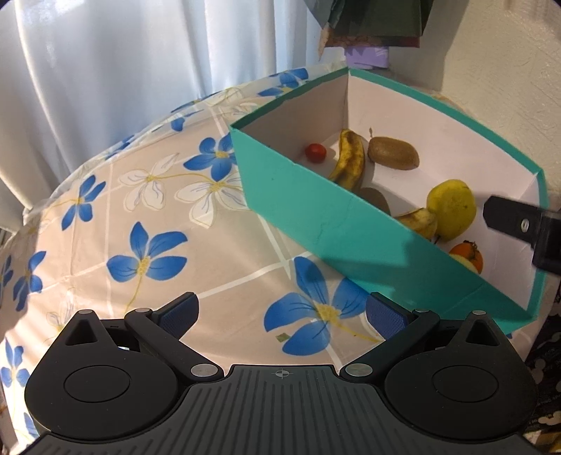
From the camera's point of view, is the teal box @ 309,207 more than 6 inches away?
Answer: yes
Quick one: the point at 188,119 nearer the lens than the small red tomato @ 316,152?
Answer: no
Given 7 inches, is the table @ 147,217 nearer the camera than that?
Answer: no
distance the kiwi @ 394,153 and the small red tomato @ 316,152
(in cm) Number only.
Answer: 10
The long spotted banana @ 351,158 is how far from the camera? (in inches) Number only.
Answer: 12
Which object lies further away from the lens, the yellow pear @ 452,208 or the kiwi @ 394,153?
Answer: kiwi
